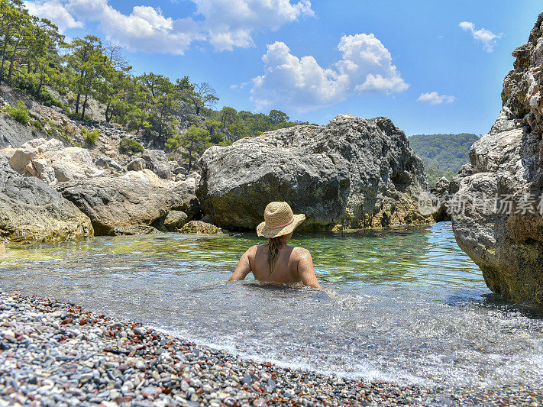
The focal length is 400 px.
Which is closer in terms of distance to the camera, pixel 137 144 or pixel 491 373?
pixel 491 373

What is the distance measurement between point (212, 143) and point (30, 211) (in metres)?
55.9

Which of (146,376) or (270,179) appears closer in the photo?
(146,376)

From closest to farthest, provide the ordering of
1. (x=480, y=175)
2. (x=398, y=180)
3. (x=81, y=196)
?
(x=480, y=175), (x=81, y=196), (x=398, y=180)

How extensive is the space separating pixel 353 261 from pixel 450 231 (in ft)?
28.1

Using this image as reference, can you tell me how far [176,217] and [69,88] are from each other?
50723mm

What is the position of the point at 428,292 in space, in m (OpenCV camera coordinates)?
(2.33, 1.33, 5.84)

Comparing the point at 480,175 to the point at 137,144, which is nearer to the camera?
the point at 480,175

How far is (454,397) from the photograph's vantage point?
2550 millimetres

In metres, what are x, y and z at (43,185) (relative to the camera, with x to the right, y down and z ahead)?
(-6.87, -0.55, 12.15)

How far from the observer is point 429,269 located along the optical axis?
8019mm

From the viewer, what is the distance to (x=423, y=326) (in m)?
4.00

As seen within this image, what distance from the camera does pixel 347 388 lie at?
2613 mm

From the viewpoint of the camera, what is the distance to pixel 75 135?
47.8 m

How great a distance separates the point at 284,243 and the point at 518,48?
4327 mm

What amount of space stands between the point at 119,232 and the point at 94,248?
133 inches

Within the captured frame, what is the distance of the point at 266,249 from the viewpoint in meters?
5.60

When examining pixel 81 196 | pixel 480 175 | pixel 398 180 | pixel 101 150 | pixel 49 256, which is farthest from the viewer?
pixel 101 150

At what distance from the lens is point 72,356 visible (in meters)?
2.33

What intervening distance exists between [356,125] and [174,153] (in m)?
51.3

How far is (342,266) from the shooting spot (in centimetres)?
839

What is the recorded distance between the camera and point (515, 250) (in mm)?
4563

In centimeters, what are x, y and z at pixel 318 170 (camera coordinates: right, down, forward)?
(173, -122, 1465)
